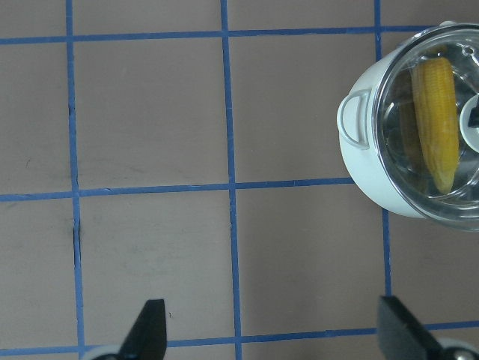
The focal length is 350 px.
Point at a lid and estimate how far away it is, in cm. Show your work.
Location: (426, 109)
Opposite edges: (426, 31), (426, 216)
Apparent span = 216 - 31 = 185 px
Physical span ≈ 22.4 cm
Depth = focal length * physical span / apparent span = 350 * 22.4 / 185 = 42.4 cm
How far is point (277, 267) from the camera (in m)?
0.539
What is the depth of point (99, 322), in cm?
52.9
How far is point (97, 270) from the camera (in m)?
0.530
